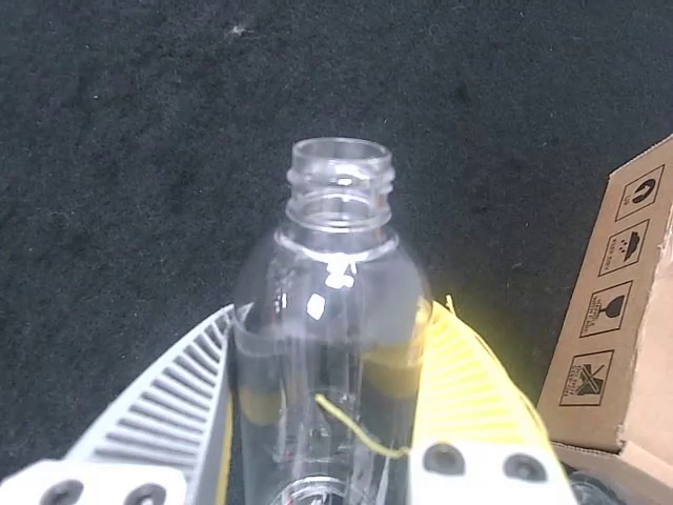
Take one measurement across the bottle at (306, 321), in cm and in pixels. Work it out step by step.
Actual size ≈ 4.4 cm
Edges: (235, 321), (428, 321)
Size in pixels = 428 - 235 = 193 px
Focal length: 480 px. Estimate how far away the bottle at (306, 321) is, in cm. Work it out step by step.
Distance = focal length × actual size / size in pixels = 480 × 4.4 / 193 = 10.9 cm
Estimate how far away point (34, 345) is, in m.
0.179
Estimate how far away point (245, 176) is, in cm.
21.7
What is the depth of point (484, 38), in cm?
26.9
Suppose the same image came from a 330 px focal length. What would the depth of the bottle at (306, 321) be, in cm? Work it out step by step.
Distance = focal length × actual size / size in pixels = 330 × 4.4 / 193 = 7.5 cm
